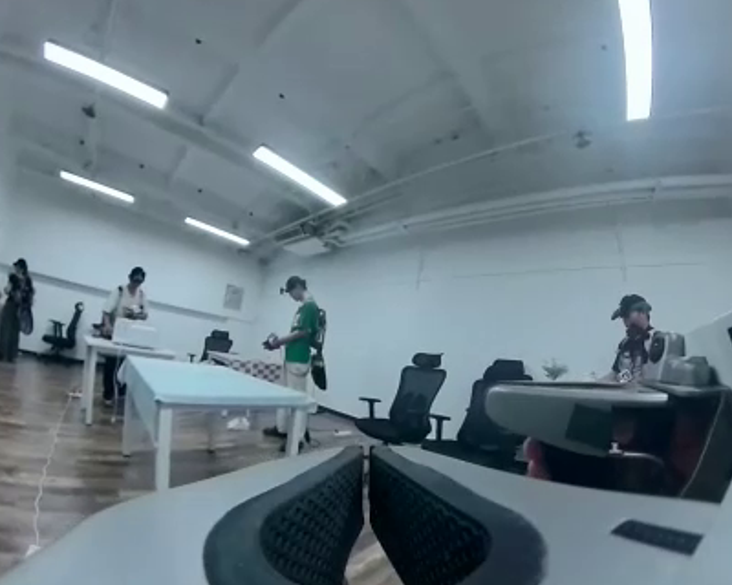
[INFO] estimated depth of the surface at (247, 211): 4.96 m
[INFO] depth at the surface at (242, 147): 3.32 m
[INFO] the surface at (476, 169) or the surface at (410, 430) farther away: the surface at (476, 169)
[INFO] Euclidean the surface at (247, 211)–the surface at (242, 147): 1.79 m
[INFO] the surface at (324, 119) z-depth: 3.03 m
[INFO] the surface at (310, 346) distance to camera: 2.76 m
